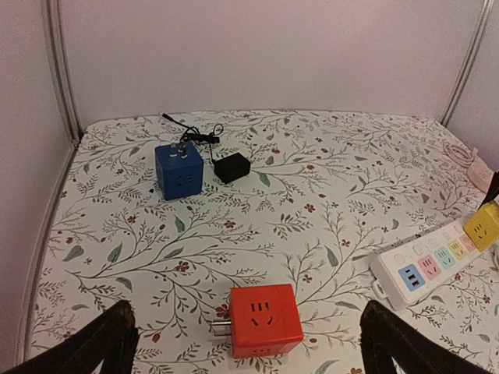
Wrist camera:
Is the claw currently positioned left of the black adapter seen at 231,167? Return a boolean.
False
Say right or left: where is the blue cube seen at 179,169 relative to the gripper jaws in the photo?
Left.
